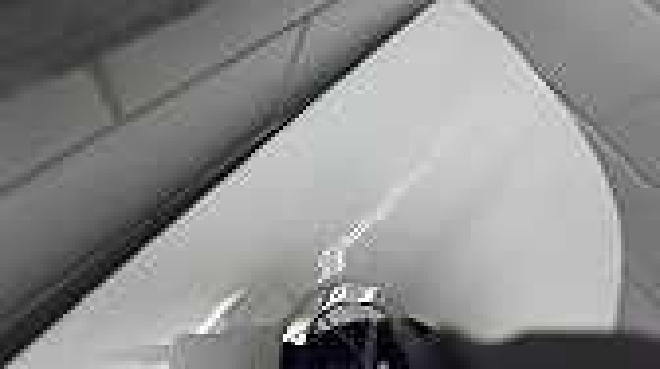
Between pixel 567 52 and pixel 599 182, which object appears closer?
pixel 599 182

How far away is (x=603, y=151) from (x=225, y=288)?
32.4 cm

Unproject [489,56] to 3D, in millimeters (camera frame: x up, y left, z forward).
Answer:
(92, -110, 234)

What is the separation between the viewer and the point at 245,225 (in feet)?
0.501

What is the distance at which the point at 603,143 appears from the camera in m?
0.293

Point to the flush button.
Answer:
(339, 319)

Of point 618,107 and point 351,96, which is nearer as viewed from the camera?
point 351,96

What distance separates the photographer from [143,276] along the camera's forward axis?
0.136 metres

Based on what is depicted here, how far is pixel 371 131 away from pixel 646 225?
0.953ft

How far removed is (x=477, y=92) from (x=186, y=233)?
7.36 inches

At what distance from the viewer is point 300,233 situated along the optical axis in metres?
0.160

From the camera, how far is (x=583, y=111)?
0.289 m

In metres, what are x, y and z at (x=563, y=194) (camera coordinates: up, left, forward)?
(0.000, -0.142, 0.208)

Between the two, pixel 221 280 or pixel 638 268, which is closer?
pixel 221 280

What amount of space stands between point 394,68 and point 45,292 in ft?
0.686

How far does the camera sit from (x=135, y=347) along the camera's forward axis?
0.128 m

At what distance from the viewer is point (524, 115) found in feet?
0.734

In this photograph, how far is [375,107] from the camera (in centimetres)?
19.5
